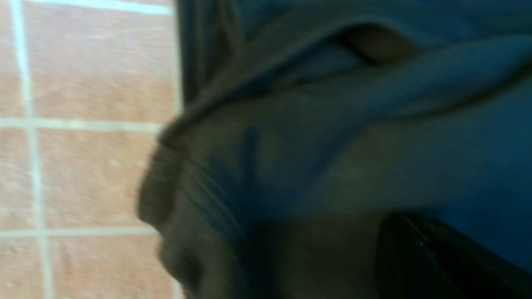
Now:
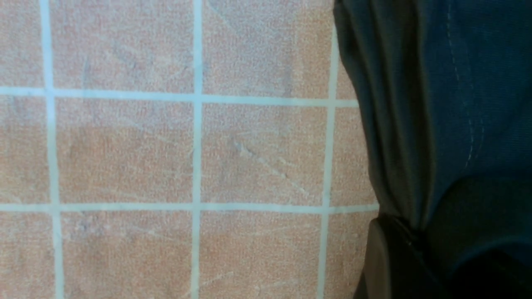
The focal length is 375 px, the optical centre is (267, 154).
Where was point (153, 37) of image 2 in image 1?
out of view
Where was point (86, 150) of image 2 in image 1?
out of view
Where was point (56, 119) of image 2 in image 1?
out of view
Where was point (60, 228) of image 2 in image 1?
out of view
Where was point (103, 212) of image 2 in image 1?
out of view
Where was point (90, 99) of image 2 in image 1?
out of view
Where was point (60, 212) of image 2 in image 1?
out of view
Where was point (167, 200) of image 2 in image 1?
out of view
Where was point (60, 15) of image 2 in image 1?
out of view
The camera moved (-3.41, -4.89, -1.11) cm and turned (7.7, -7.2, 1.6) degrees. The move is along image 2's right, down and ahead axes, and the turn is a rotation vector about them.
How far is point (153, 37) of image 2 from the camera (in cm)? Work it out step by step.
In image 1: out of view, so can't triangulate
Estimated depth: about 12.4 cm
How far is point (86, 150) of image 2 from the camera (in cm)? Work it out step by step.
In image 1: out of view, so can't triangulate
Estimated depth: about 12.8 cm
